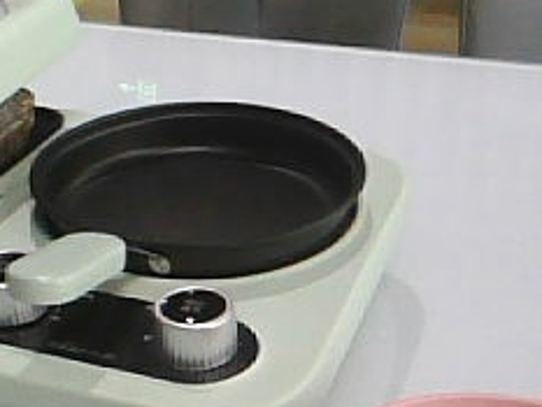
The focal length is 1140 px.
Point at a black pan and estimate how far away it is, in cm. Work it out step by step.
Position in the image: (217, 191)
Endpoints: (31, 189), (359, 189)
Size in the image = 359 - 31 = 328 px
Actual size: about 15.6 cm
Depth = focal length * actual size / size in the image = 1140 * 15.6 / 328 = 54.2 cm
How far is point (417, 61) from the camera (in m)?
0.91
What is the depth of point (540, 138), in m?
0.77
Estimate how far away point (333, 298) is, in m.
0.48
